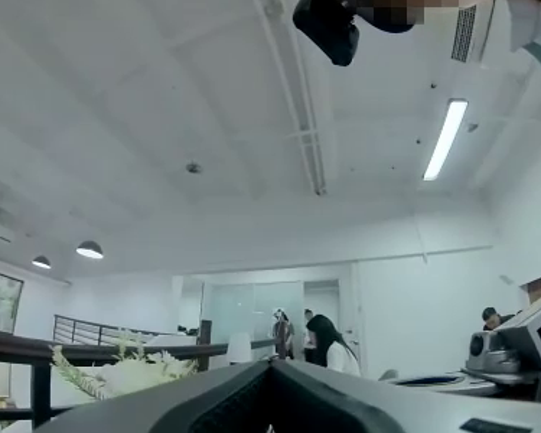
**Question:** Which of pixel 274,230 or the flowers is the shorter distance from the camera?
**Answer:** flowers

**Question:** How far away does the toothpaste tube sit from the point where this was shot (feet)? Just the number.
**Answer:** not found

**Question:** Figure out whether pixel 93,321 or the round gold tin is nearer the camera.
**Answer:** not in the image

